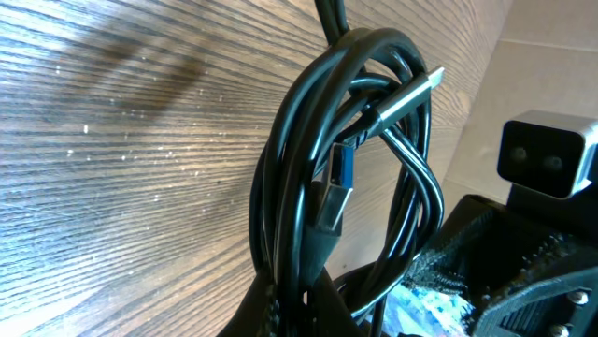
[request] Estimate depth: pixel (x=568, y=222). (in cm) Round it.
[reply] The depth is 18 cm.
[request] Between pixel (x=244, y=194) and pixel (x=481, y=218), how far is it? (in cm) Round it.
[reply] That's roughly 15 cm.
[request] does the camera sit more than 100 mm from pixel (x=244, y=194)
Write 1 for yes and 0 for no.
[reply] 1
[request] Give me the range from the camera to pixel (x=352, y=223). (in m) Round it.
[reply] Pixel (x=352, y=223) sits about 0.40 m away.
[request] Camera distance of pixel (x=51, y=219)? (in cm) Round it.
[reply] Estimated at 12 cm.
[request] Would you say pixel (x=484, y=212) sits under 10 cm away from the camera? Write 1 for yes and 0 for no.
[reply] 0
